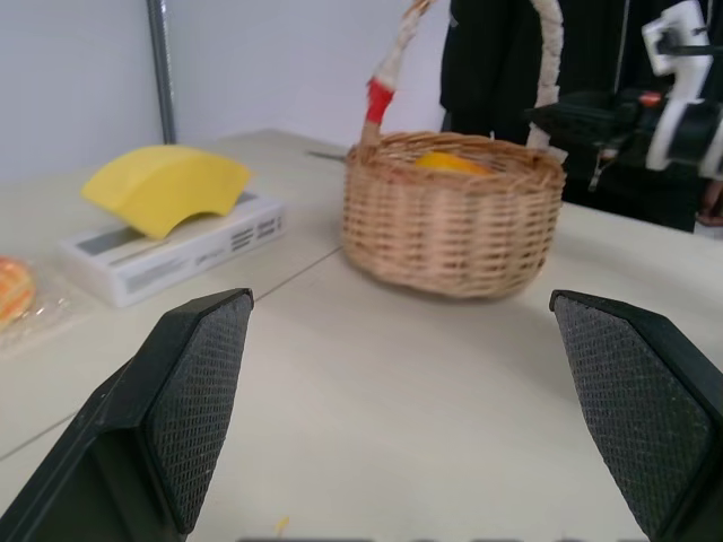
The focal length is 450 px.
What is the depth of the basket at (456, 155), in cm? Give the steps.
Real size ≈ 16.5 cm
Edge pixels: (364, 127), (561, 188)
Apparent size = √((561 − 364)² + (188 − 127)²) = 206 px
Depth = focal length × real size ÷ apparent size = 450 × 16.5 ÷ 206 = 36.0 cm
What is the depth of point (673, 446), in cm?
6.3
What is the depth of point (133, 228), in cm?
38.1
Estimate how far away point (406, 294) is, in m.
0.379
